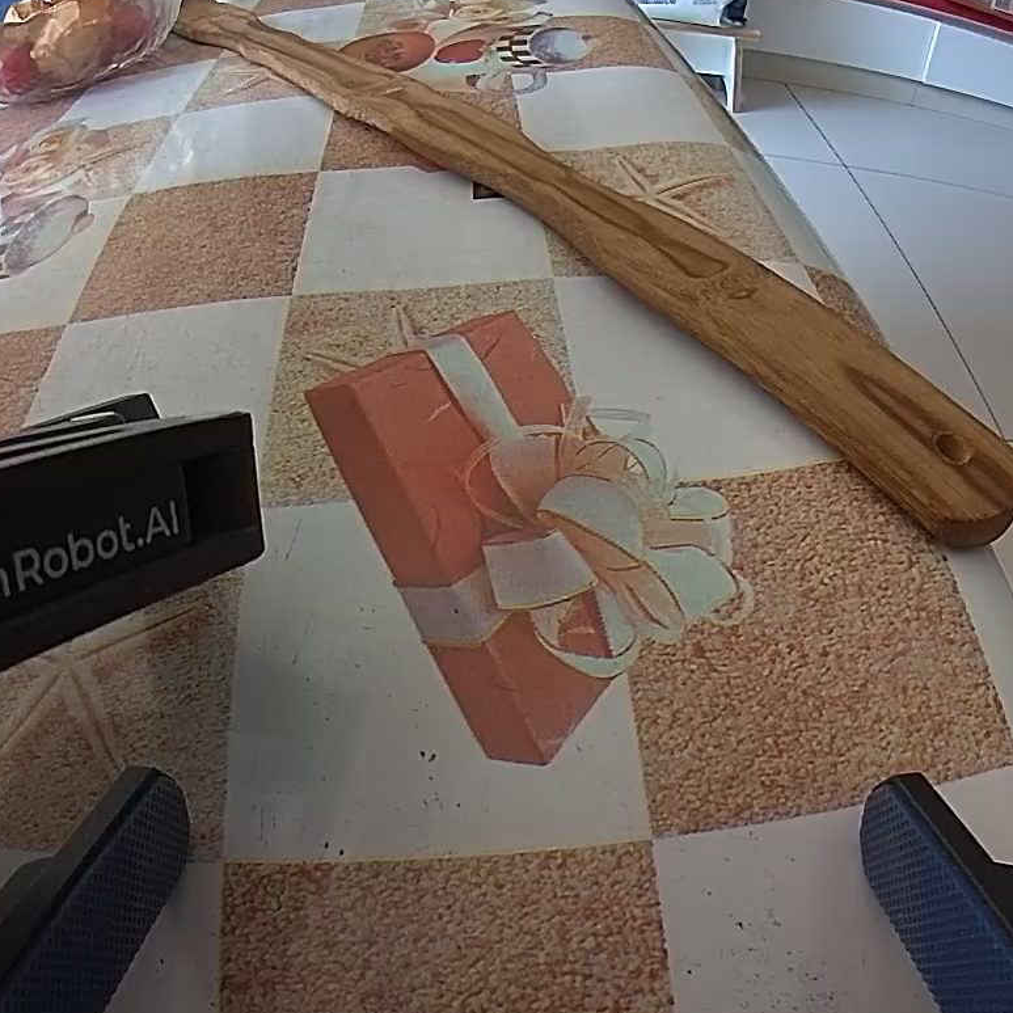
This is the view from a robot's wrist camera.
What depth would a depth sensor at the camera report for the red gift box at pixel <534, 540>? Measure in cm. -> 14.3 cm
